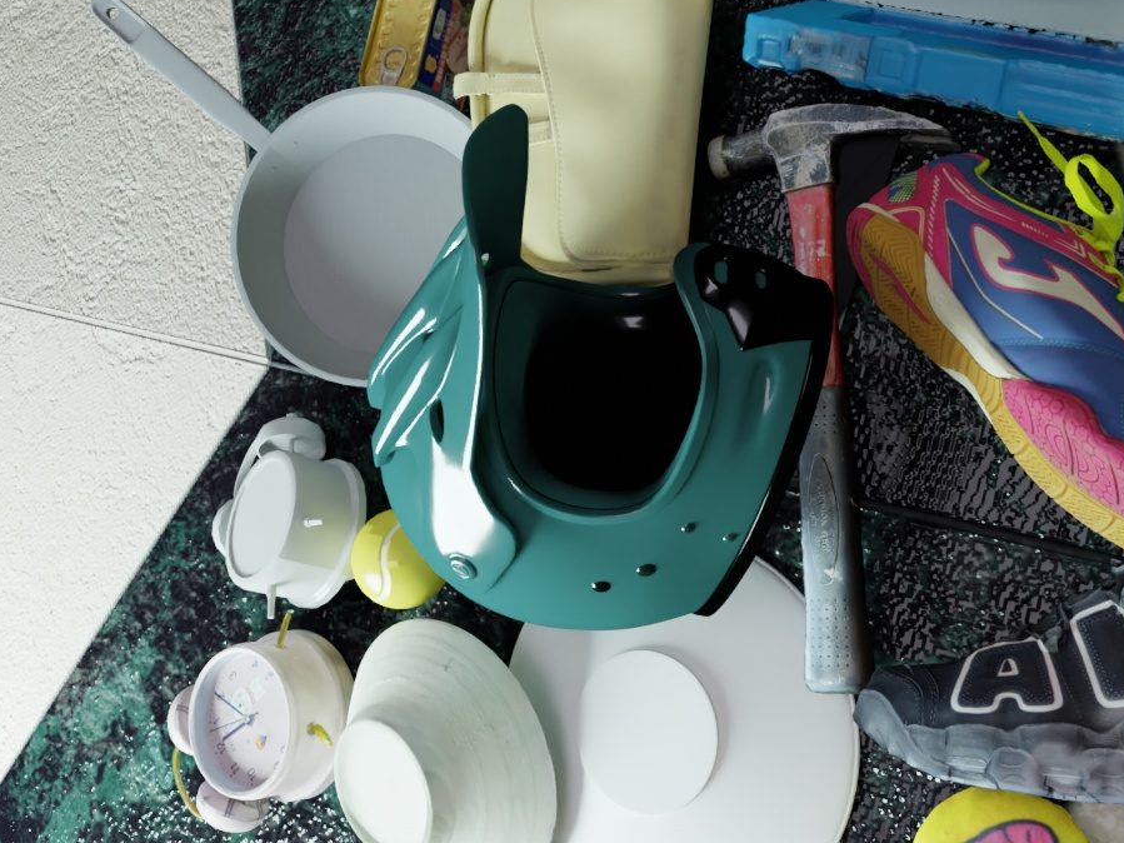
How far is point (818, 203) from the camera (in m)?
0.610
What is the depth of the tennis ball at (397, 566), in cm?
75.0
